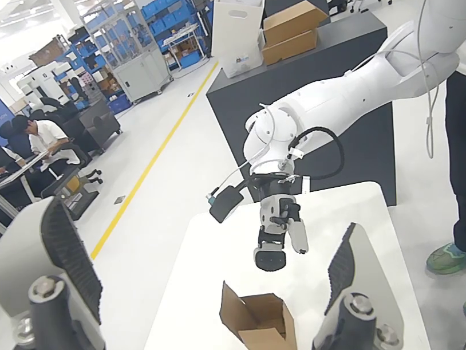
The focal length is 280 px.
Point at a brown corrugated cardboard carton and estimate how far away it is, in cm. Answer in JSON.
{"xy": [300, 17], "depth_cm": 103.4}
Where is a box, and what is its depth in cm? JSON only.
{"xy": [272, 319], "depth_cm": 57.6}
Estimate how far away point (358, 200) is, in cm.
71.7
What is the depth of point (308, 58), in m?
1.06
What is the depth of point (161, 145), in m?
3.65
